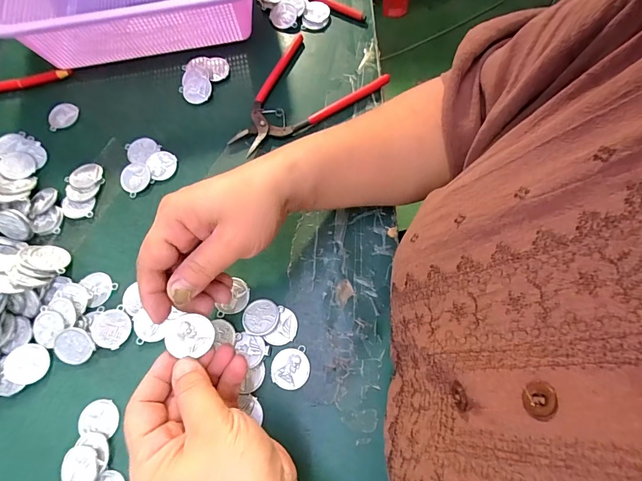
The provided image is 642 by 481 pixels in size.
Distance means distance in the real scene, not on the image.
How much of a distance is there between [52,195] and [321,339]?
28.2 cm

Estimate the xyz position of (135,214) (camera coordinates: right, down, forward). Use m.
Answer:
(-0.171, -0.024, 0.342)

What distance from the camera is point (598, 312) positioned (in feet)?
0.485

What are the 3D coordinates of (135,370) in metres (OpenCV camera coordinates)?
(-0.146, 0.102, 0.291)

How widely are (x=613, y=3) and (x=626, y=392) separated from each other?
0.561 ft

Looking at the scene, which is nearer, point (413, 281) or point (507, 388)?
point (507, 388)

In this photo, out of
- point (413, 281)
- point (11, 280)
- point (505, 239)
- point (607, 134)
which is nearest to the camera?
point (607, 134)

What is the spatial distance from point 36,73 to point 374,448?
48.8 centimetres

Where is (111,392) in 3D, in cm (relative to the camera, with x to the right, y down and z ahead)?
(-16.2, 11.7, 28.7)

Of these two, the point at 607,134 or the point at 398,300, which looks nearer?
the point at 607,134

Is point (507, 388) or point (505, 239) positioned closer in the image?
point (507, 388)

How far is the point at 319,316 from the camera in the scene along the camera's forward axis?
11.78 inches

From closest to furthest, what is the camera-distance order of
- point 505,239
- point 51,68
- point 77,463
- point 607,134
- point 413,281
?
point 607,134 → point 505,239 → point 413,281 → point 77,463 → point 51,68

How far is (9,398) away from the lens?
28.7 cm

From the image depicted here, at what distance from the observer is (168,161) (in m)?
0.354

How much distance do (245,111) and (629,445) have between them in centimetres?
36.6

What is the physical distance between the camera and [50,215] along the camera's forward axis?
1.108ft

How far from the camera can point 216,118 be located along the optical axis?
0.376m

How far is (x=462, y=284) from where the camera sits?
0.196 m

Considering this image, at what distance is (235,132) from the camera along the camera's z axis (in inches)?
14.42

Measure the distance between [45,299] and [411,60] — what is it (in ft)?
4.491

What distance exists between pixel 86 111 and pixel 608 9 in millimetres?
433

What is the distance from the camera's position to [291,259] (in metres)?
0.318
